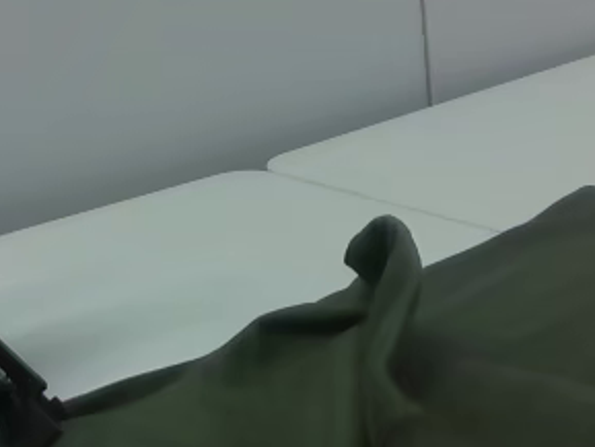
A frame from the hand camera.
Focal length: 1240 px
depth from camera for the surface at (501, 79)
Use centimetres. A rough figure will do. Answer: 110 cm
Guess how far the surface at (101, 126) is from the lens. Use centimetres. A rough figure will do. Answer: 93 cm
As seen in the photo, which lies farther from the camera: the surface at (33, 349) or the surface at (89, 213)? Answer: The surface at (89, 213)
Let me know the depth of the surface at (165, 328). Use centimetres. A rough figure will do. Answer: 65 cm
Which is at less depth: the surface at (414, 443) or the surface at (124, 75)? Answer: The surface at (414, 443)
